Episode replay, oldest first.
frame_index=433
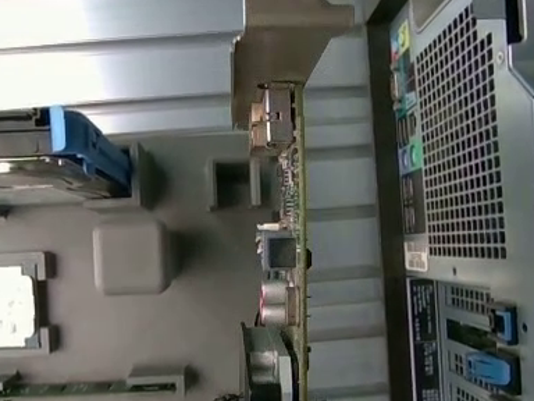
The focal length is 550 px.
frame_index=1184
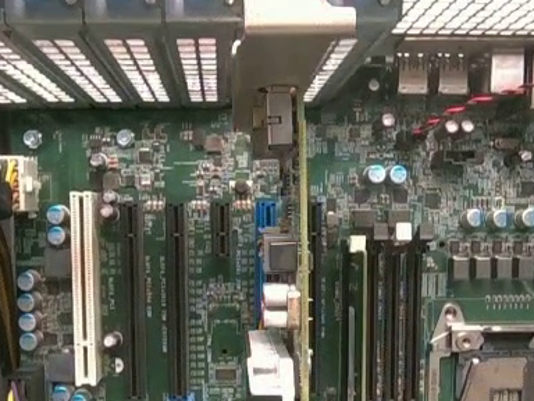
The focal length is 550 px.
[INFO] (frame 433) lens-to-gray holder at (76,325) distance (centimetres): 34.3
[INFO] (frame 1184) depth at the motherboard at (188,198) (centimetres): 25.3
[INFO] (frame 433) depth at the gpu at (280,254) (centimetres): 15.0
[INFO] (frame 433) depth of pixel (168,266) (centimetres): 21.8
